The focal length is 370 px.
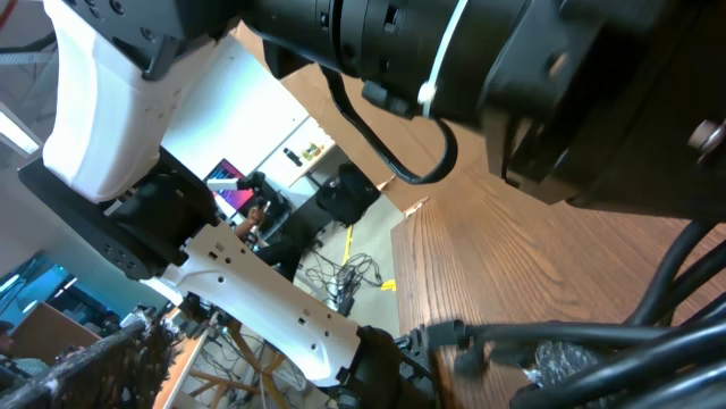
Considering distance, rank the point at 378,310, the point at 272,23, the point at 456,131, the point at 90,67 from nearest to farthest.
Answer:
the point at 272,23, the point at 90,67, the point at 456,131, the point at 378,310

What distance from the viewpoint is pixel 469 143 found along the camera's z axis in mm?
872

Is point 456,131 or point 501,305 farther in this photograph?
point 456,131

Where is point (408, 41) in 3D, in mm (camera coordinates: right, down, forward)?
(14, -46, 104)

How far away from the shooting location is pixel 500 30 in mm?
88

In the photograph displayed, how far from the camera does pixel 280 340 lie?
14.03 inches

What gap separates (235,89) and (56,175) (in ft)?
12.448

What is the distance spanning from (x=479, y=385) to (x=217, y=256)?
0.343 meters

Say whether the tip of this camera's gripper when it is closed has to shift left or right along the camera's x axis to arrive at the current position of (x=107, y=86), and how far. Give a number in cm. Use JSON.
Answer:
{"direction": "left", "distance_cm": 13.1}

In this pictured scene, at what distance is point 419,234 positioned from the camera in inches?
32.59

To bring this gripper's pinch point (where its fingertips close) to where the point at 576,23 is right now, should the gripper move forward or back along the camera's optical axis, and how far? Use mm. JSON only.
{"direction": "back", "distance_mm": 27}

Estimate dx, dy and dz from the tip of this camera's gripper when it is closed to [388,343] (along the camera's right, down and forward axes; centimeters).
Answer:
(3.1, 11.7, 30.3)

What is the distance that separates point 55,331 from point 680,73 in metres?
4.019

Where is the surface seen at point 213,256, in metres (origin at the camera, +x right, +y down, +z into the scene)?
(-0.133, 0.049, 0.334)

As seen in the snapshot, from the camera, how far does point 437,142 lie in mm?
875

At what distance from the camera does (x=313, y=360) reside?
0.360 m

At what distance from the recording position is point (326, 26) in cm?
11.9

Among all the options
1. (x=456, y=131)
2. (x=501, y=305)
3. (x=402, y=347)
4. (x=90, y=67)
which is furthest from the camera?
(x=456, y=131)

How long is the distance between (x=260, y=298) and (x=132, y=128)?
189 mm

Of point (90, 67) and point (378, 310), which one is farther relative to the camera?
point (378, 310)

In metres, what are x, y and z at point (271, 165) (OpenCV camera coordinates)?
(-0.961, -0.404, 4.010)

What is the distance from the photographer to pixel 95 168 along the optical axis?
257 mm

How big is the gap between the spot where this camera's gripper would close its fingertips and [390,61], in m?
0.080

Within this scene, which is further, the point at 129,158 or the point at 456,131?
the point at 456,131

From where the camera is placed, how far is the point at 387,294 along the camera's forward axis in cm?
242.5

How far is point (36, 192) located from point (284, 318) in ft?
0.719

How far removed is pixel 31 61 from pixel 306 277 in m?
2.845
